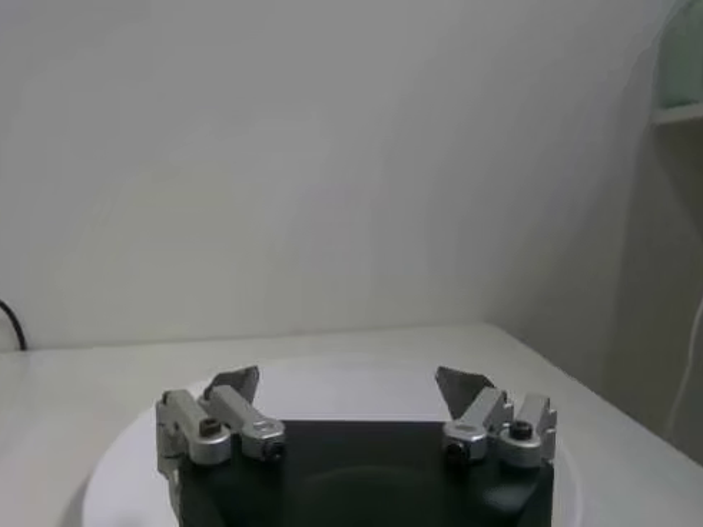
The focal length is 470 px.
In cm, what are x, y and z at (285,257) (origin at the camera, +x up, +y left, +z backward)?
(0.8, 8.7, -61.1)

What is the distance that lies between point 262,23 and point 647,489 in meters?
0.58

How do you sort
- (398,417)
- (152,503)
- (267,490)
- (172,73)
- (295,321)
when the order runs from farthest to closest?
1. (295,321)
2. (172,73)
3. (398,417)
4. (152,503)
5. (267,490)

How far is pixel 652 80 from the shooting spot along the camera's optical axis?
63.8 cm

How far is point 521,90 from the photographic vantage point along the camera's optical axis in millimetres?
614

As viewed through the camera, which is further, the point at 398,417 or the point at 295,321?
the point at 295,321

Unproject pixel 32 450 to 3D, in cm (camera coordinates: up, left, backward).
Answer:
(-15.1, 25.9, -36.3)

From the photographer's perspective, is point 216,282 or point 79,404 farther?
point 216,282

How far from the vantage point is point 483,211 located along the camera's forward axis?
63.7 centimetres

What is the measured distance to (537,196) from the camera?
2.114 ft

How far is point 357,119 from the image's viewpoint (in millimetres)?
590

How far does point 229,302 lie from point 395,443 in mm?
492

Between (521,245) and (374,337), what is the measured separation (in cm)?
23.9

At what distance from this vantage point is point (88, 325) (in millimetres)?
591

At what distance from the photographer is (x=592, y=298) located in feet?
2.25

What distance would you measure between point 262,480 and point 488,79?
23.33 inches

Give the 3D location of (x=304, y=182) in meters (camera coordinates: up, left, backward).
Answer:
(0.103, 0.061, -0.596)

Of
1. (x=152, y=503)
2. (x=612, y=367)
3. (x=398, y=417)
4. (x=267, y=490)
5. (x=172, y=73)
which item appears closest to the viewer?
(x=267, y=490)

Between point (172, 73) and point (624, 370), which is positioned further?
point (624, 370)

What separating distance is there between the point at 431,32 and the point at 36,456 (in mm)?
604

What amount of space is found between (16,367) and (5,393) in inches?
3.05

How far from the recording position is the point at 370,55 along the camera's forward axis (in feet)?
1.90

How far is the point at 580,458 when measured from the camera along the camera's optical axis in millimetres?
350
